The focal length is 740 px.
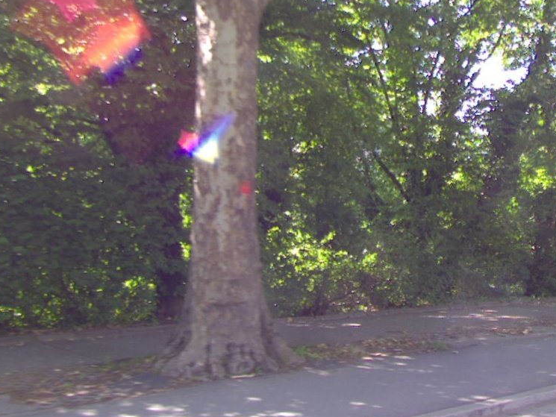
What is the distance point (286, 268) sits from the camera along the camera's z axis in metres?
14.7

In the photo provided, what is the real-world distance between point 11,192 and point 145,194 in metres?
2.21

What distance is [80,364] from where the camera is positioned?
26.9 ft

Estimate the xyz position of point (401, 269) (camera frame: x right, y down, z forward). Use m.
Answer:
(2.65, 1.26, 15.87)

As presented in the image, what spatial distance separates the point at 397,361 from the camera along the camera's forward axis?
8.64 m

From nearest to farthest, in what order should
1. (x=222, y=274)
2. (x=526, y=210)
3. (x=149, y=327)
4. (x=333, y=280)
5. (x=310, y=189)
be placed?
(x=222, y=274), (x=149, y=327), (x=310, y=189), (x=333, y=280), (x=526, y=210)

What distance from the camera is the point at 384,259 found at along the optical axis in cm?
1573

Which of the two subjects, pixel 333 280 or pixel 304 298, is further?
pixel 333 280

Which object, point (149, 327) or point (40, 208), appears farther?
point (149, 327)

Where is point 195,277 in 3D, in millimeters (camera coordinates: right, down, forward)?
(-876, 706, 7861)

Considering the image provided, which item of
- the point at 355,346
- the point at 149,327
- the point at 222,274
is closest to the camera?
the point at 222,274

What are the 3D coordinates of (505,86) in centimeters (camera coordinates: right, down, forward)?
(555, -286, 1828)

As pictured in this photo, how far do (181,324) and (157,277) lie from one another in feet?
11.4

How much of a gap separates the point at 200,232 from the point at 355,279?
753 cm

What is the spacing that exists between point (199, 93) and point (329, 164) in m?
6.07

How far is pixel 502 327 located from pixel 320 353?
14.3 ft

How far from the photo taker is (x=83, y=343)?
385 inches

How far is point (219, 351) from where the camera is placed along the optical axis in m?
7.57

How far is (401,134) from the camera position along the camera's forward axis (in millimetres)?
16953

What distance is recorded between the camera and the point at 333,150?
553 inches

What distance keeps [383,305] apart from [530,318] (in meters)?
3.03

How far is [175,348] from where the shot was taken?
317 inches

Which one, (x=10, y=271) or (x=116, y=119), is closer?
(x=10, y=271)
